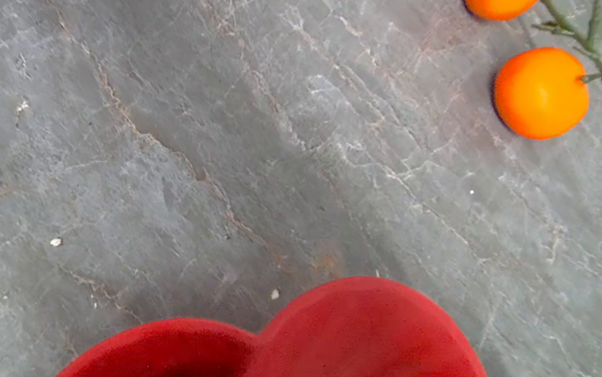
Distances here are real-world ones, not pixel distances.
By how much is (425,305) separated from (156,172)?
10.3cm

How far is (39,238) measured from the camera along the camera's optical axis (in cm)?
13.7

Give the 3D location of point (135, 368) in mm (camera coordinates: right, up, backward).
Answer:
(-44, -46, -110)

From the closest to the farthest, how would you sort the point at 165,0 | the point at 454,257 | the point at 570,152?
the point at 165,0 → the point at 454,257 → the point at 570,152

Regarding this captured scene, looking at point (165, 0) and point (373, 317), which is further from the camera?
point (165, 0)

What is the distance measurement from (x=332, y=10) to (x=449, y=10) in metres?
0.075

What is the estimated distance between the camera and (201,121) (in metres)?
0.181

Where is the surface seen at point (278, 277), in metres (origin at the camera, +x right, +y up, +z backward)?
(-0.011, -0.035, -0.189)

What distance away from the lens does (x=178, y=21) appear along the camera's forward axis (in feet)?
0.596

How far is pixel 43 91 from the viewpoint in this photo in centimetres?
14.5

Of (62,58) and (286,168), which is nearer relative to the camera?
(62,58)

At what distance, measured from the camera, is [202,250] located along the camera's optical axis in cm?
17.2

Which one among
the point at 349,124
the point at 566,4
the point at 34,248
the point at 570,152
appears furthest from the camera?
the point at 566,4

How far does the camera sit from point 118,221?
0.154m

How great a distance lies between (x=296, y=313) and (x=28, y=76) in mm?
125

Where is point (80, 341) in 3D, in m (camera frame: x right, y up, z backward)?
(-0.078, -0.052, -0.141)

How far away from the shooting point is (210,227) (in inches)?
6.91

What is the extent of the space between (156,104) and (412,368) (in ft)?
0.430

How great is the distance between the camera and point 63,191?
14.4 cm

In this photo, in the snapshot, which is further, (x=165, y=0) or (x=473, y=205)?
(x=473, y=205)

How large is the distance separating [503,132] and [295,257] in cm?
14.5

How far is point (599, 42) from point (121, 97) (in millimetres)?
303

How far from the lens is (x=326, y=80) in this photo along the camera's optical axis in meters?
0.220
